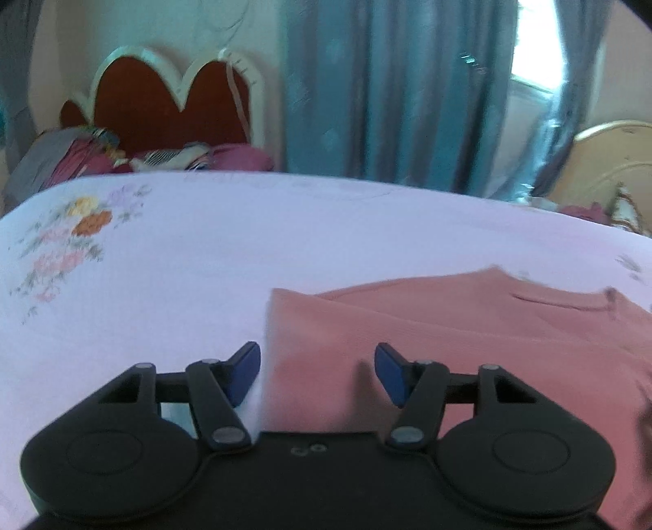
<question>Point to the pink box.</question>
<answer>Pink box not found</answer>
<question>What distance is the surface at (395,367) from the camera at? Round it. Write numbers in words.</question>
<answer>Eleven centimetres</answer>
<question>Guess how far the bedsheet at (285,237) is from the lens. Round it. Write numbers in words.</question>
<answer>Twenty-eight centimetres</answer>
